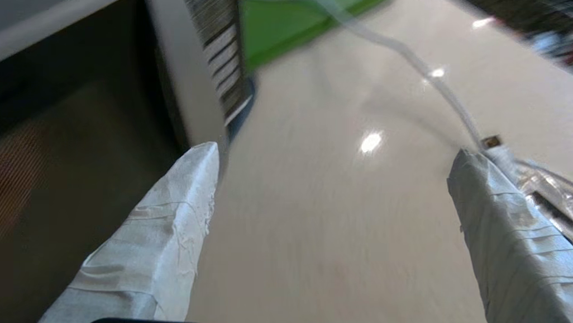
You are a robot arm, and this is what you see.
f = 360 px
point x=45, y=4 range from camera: 16.5 centimeters
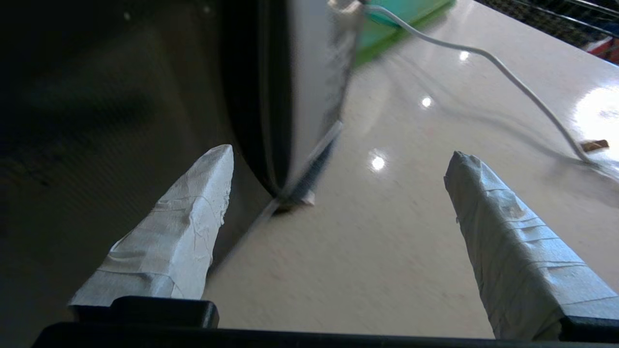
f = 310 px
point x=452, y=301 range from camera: 29.1 centimeters
